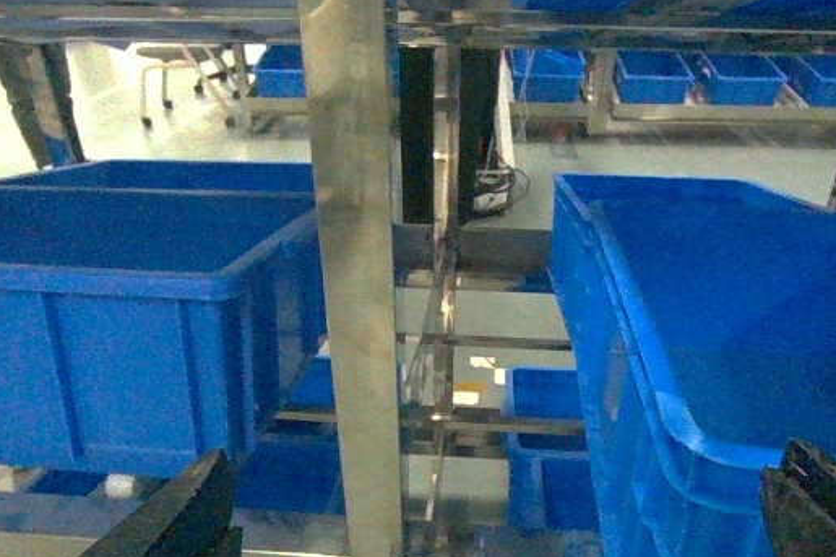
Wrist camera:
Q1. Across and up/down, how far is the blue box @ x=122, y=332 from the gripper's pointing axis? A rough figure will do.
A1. 0.24 m to the left, then 0.18 m down

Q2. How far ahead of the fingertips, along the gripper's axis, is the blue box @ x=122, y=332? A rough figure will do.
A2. 0.32 m

